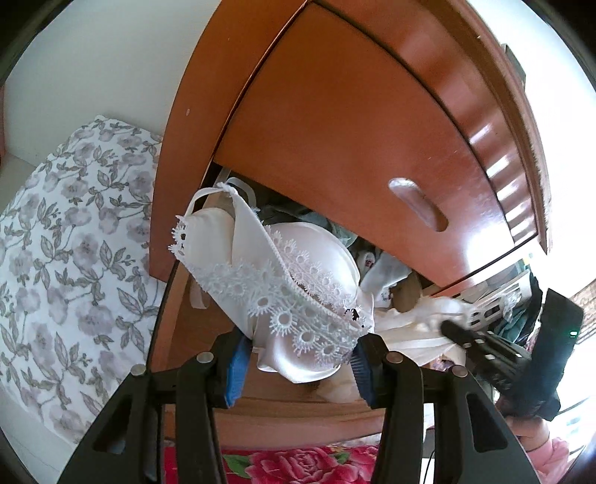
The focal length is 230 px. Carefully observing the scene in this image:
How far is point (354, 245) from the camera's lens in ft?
1.20

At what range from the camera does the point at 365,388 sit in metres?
0.07

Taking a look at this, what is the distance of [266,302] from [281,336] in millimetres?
17

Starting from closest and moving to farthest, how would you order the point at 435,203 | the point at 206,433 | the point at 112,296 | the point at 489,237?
the point at 206,433, the point at 435,203, the point at 489,237, the point at 112,296

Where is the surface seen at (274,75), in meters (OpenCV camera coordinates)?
(-0.015, -0.117, 0.114)

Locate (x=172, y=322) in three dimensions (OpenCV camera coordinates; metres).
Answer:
(-0.085, 0.045, 0.133)

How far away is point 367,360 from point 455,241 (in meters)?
0.24

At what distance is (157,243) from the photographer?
0.26 m

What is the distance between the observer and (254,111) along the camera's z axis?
13.7 cm

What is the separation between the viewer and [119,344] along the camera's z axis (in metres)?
0.26

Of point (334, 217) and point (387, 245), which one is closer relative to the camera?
point (334, 217)

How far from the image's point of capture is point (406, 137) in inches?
5.65

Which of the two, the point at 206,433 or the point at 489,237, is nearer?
the point at 206,433

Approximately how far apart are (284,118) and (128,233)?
371 mm

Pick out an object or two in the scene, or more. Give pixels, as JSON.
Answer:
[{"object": "white lace bra", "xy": [283, 283]}]

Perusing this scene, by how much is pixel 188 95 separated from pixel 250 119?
0.05m

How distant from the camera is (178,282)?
0.15 m

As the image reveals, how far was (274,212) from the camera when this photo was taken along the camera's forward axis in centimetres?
28.7
